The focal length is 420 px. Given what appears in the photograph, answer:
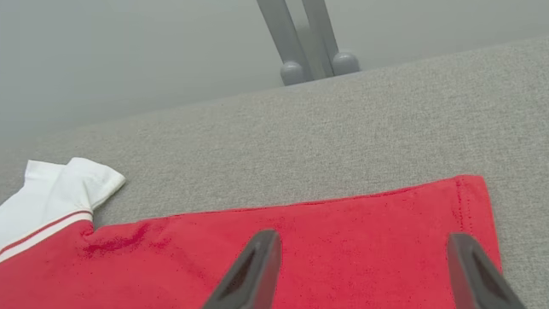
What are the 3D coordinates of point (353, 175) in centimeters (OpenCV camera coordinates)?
(5.2, 1.4, 27.5)

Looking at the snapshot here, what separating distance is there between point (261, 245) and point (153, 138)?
335 millimetres

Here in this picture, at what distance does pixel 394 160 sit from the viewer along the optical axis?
0.272 meters

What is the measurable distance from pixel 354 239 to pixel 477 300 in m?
0.159

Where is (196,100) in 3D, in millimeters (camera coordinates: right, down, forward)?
(-132, -92, 787)

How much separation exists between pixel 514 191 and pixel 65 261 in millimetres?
299

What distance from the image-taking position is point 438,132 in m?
0.279

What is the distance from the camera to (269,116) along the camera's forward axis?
376mm

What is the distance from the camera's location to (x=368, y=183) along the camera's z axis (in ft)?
0.867

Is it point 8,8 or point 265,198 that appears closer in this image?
point 265,198

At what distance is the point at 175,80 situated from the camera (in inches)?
30.37

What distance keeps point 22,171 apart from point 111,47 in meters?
0.350

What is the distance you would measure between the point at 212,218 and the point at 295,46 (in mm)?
464

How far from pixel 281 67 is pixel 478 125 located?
0.476 metres

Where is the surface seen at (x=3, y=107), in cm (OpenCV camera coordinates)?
(-49.4, -8.3, 87.3)

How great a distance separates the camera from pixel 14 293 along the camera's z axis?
0.308 m

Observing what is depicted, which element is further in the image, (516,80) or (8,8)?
(8,8)

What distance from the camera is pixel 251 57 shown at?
716mm

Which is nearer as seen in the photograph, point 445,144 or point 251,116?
point 445,144

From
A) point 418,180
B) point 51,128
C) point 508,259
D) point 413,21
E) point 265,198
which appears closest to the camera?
point 508,259

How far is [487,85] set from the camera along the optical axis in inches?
11.99

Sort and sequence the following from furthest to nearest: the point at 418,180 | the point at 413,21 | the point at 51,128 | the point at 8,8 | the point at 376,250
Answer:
the point at 51,128 > the point at 8,8 > the point at 413,21 > the point at 418,180 > the point at 376,250

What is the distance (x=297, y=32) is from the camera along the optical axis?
26.74 inches
